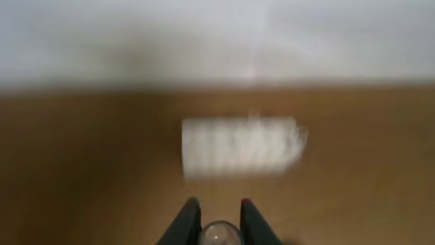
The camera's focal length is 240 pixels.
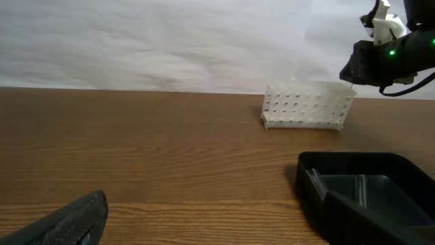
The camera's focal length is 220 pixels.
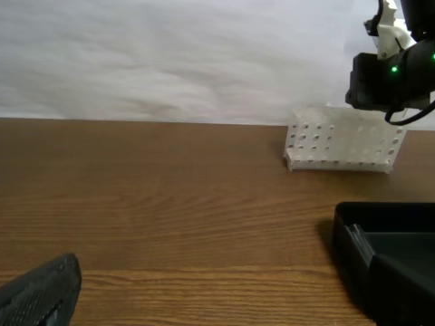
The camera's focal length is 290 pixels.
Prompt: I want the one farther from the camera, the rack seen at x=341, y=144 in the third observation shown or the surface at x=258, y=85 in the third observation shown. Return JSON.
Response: {"estimate": "surface at x=258, y=85 in the third observation shown"}

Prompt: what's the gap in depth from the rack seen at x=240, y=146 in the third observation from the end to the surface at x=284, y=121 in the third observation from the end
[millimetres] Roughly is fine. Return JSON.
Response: {"estimate_mm": 133}

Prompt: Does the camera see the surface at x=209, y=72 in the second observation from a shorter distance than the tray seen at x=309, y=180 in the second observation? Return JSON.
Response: {"estimate": false}

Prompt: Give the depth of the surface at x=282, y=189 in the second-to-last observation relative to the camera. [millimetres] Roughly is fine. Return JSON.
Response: {"estimate_mm": 334}

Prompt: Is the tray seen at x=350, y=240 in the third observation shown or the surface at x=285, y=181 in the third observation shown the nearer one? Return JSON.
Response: {"estimate": "tray seen at x=350, y=240 in the third observation shown"}

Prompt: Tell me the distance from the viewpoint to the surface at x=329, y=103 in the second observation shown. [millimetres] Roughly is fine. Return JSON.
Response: {"estimate_mm": 469}

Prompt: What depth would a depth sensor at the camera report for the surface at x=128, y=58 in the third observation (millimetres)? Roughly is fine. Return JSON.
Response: {"estimate_mm": 566}

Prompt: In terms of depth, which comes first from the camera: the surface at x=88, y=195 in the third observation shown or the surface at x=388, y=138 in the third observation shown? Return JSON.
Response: {"estimate": "surface at x=88, y=195 in the third observation shown"}

